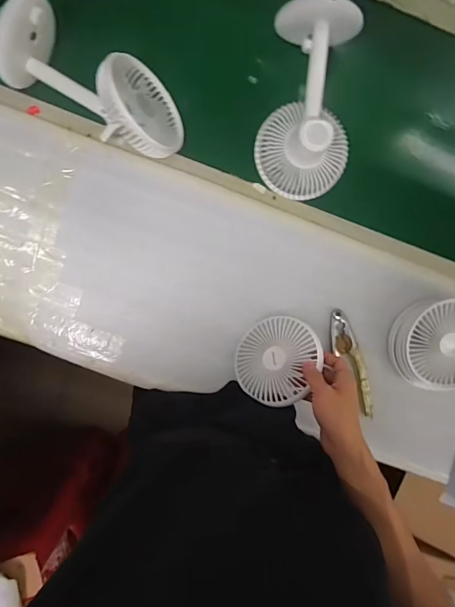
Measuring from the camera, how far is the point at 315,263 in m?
0.638

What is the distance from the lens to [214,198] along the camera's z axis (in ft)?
2.127

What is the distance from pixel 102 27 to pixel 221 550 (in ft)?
2.723

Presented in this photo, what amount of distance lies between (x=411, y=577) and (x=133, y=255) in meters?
0.537

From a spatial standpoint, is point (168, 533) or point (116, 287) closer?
point (168, 533)

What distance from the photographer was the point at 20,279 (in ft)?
2.021

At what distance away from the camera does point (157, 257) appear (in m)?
0.656

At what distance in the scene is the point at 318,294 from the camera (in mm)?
646

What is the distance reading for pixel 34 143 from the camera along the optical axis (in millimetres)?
595

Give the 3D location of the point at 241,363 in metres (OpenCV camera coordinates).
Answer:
(0.021, 0.090, 0.612)

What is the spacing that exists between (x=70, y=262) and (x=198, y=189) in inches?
8.81

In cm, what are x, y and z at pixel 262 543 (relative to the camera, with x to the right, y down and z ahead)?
(4.1, 28.2, 47.2)

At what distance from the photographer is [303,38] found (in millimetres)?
581

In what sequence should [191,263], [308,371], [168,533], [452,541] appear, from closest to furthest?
1. [168,533]
2. [308,371]
3. [191,263]
4. [452,541]

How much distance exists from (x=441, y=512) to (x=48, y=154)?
1233mm

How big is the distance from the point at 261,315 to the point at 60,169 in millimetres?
369

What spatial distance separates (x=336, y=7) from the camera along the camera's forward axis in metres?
0.536

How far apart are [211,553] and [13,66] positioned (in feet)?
2.132

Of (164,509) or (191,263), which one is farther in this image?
(191,263)

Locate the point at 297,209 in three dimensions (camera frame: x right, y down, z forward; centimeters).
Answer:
(10.5, -14.2, 63.0)

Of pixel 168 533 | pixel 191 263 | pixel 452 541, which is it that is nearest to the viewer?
pixel 168 533

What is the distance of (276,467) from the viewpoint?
0.495 m
